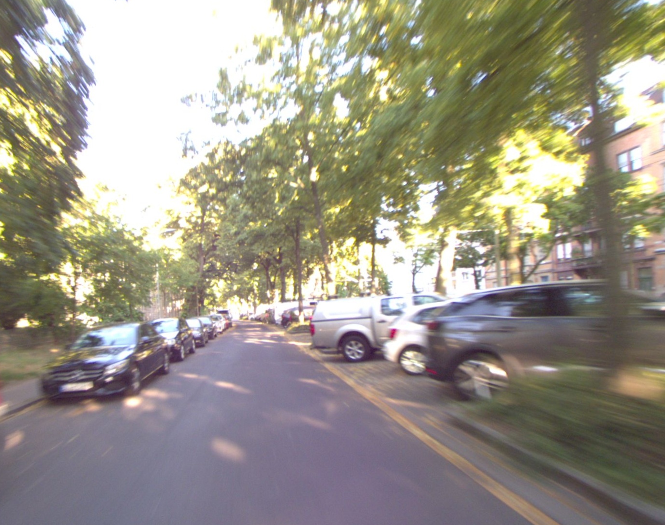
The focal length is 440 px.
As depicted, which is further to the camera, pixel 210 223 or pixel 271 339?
pixel 210 223

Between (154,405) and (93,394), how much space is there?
1111 millimetres

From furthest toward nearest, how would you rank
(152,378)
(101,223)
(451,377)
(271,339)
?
(271,339), (101,223), (152,378), (451,377)

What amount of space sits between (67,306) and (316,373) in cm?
1069

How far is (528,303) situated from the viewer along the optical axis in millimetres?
6574

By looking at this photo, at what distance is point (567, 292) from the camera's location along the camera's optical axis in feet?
21.7

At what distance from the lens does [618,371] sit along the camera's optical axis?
4155 millimetres

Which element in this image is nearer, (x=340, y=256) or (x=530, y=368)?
(x=530, y=368)

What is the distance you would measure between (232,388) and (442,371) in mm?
4469

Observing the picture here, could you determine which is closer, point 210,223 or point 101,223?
point 101,223

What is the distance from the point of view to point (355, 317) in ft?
40.0

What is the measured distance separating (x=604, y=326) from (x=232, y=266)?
54042 mm

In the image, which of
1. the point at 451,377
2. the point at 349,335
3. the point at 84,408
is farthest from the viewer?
the point at 349,335

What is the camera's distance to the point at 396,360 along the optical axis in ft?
30.7

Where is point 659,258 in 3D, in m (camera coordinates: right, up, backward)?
(26.34, -0.15, -43.24)

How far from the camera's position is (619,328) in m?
4.16

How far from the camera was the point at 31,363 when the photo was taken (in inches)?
461

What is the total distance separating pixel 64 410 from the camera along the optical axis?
725 cm

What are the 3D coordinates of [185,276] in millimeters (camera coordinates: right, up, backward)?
(-11009, -971, -31081)

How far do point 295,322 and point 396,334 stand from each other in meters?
19.1

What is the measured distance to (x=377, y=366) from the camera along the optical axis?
1181cm

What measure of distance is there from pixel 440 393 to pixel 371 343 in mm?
4012

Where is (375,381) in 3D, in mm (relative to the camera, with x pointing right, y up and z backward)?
(837, -2599, -9671)
